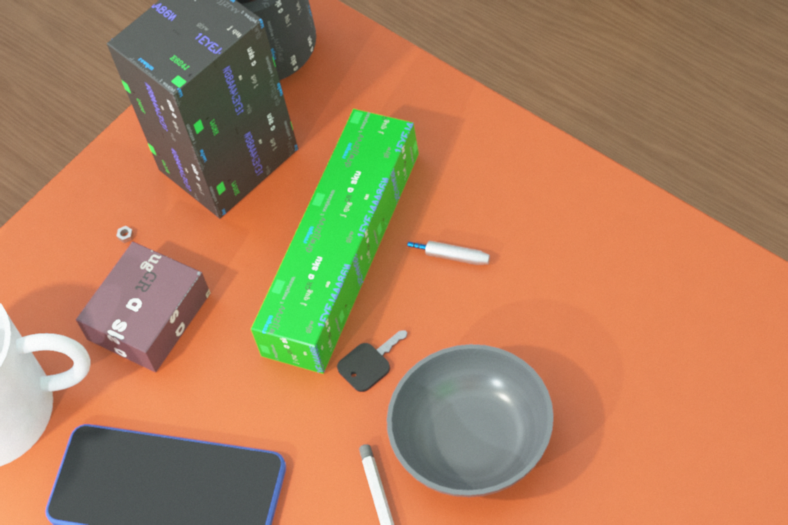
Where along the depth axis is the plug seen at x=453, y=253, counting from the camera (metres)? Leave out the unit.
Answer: 1.051
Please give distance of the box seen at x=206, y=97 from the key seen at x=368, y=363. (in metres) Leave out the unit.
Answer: 0.197
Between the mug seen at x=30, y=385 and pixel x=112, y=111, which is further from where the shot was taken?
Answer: pixel x=112, y=111
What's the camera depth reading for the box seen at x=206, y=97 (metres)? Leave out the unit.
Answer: 1.005
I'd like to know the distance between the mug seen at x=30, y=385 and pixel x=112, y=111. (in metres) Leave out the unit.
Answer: 1.291
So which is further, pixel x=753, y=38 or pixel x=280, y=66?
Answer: pixel x=753, y=38
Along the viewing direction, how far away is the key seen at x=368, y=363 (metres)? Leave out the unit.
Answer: 1.021
